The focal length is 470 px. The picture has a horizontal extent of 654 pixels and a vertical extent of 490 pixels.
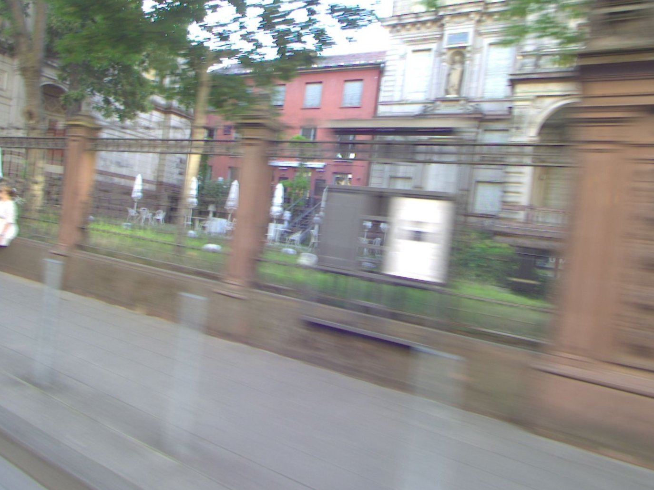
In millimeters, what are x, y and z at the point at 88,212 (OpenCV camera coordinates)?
(-3663, -483, 7059)

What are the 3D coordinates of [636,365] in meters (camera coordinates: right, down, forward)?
(2.28, 0.86, 3.60)

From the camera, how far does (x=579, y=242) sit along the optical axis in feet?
12.2

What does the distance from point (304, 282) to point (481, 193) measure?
68.2 feet

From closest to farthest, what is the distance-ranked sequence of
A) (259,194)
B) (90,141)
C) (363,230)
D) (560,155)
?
(560,155) → (363,230) → (259,194) → (90,141)

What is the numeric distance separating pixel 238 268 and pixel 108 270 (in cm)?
232

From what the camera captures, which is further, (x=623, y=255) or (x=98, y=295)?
(x=98, y=295)

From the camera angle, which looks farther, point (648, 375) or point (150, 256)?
point (150, 256)

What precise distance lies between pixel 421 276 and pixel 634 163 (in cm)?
182

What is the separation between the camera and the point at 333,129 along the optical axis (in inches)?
189

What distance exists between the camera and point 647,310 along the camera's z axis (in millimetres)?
3568

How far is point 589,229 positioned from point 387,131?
73.1 inches

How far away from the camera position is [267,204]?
5.53m

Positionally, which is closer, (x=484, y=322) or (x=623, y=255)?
(x=623, y=255)

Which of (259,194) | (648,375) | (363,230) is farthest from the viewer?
(259,194)

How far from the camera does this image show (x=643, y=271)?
11.8 ft

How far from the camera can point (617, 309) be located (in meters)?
3.66

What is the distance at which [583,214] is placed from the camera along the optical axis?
3722mm

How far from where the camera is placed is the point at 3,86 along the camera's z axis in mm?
23085

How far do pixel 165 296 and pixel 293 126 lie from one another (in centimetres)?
260

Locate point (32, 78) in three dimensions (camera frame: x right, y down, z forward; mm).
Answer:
(-6025, -3278, 9333)

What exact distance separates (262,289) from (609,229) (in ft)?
11.8

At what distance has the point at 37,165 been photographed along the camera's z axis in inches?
375
